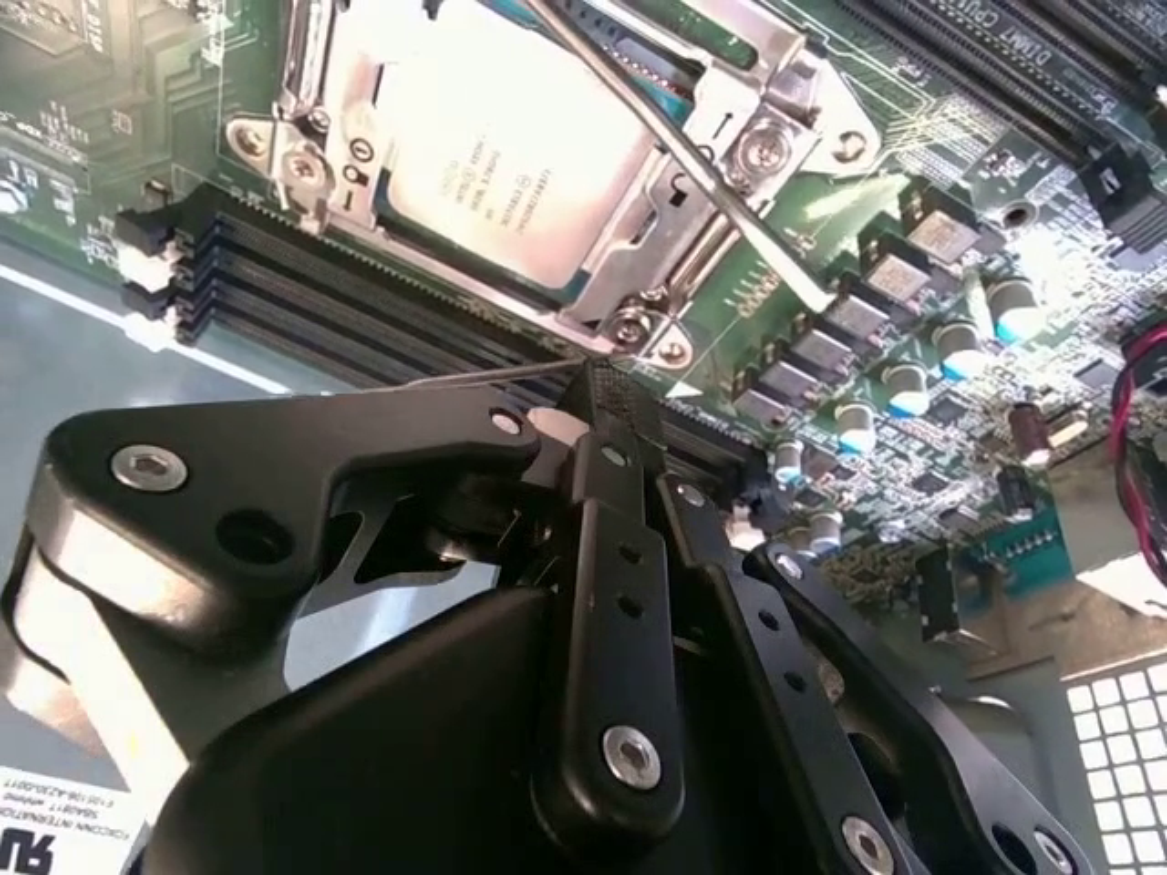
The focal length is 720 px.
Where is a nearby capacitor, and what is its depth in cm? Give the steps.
Position in the image: (910, 387)
Edges: (906, 363), (906, 416)
Apparent span = 416 − 363 = 53 px
Actual span ≈ 1.1 cm
Distance = focal length × actual span ÷ apparent span = 720 × 1.1 ÷ 53 = 14.9 cm
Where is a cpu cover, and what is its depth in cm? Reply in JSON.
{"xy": [755, 112], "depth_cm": 11.2}
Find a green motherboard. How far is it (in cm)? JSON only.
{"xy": [112, 92], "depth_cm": 13.5}
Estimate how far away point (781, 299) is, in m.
0.14
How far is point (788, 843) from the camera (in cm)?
6.5
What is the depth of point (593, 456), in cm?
11.8
